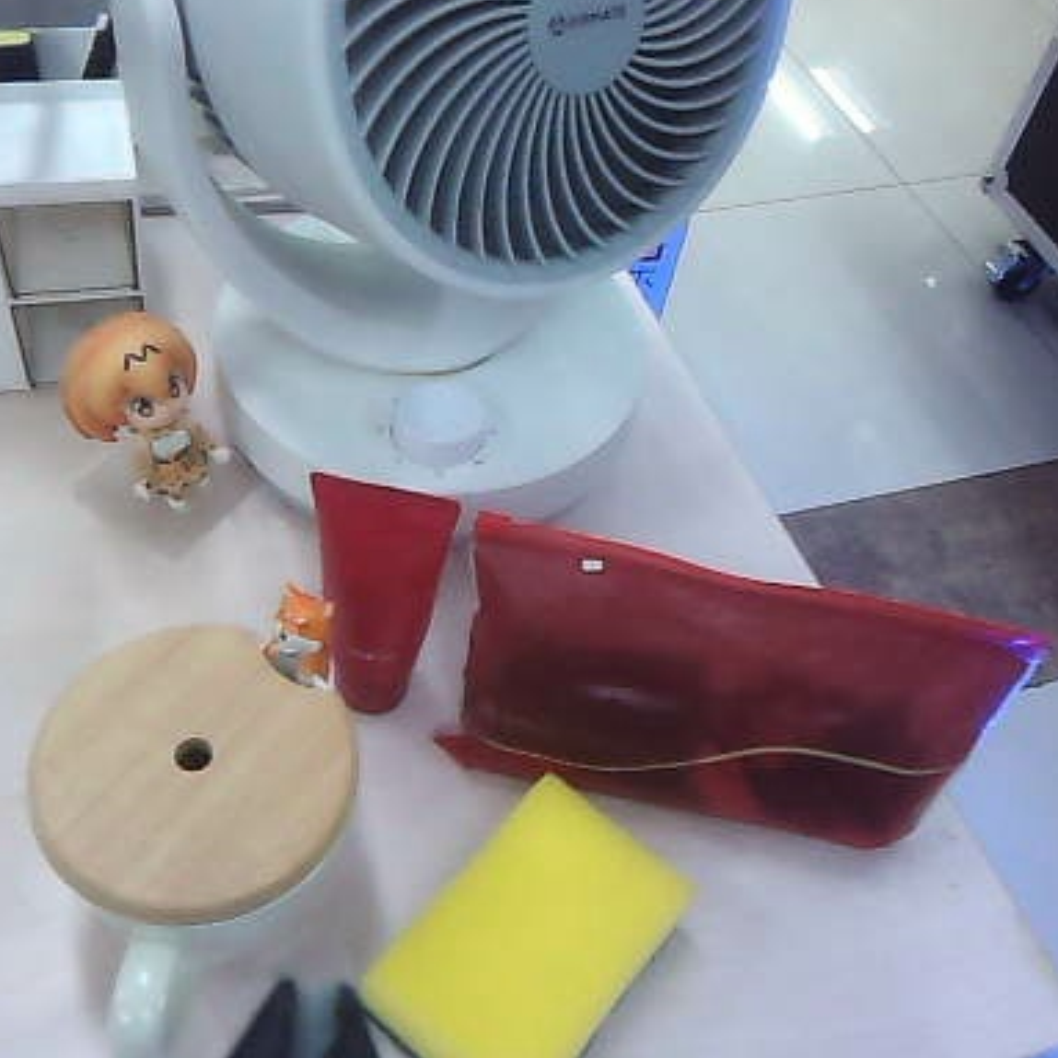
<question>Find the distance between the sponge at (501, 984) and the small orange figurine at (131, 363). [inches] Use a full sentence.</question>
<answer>The distance separating the sponge at (501, 984) and the small orange figurine at (131, 363) is roughly 10.7 inches.</answer>
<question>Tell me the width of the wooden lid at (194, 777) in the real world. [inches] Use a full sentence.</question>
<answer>The wooden lid at (194, 777) measures 3.9 inches across.</answer>
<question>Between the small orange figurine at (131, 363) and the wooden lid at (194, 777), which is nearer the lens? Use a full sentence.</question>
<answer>Between the wooden lid at (194, 777) and the small orange figurine at (131, 363), the one closer to the camera is the wooden lid.</answer>
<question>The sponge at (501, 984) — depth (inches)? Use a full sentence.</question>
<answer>The sponge at (501, 984) appears at a camera distance of 16.4 inches.</answer>
